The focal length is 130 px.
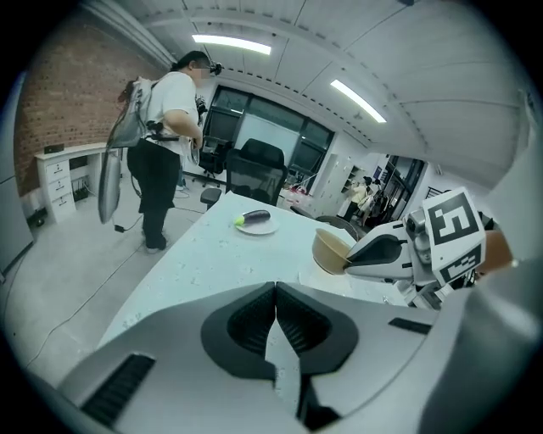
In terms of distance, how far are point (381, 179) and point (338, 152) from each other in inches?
95.64

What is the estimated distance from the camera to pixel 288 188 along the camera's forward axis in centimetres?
358.1

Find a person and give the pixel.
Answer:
[162,143]

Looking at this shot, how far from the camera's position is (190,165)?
2.85 metres

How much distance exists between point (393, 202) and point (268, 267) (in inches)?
254.89

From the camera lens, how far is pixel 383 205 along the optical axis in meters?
3.70

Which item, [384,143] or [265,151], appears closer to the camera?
[265,151]

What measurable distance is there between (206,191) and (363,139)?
4.59 meters

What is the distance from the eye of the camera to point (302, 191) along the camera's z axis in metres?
3.78

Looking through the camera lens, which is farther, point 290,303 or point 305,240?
point 305,240

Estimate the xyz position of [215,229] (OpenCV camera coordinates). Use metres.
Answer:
(-0.158, 0.028, 0.324)

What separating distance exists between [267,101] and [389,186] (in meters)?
5.37

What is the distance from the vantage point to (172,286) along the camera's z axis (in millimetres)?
155

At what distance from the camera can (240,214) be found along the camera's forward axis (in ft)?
1.49

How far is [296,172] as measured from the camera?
3.74m

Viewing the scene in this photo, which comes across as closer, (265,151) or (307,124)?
(265,151)

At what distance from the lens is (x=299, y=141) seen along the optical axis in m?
3.34

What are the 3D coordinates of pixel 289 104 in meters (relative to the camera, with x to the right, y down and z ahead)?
(0.408, -3.005, 2.705)
